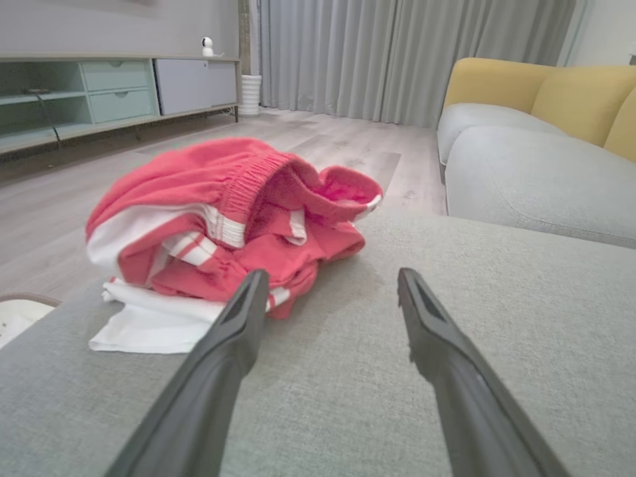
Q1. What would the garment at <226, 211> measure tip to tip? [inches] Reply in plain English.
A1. The longest measurement of the garment at <226, 211> is around 8.0 inches.

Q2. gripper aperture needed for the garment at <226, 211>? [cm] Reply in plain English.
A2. The garment at <226, 211> is roughly 11.4 centimeters across.

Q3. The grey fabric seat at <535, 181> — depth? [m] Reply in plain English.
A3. The camera sees the grey fabric seat at <535, 181> at a depth of 0.691 meters.

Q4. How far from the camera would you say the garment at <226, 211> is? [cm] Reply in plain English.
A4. Seen from the camera, the garment at <226, 211> lies at a depth of 18.9 centimeters.

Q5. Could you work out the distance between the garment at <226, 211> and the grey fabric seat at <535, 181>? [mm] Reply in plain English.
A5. A straight line from the garment at <226, 211> to the grey fabric seat at <535, 181> would be 721 millimeters long.

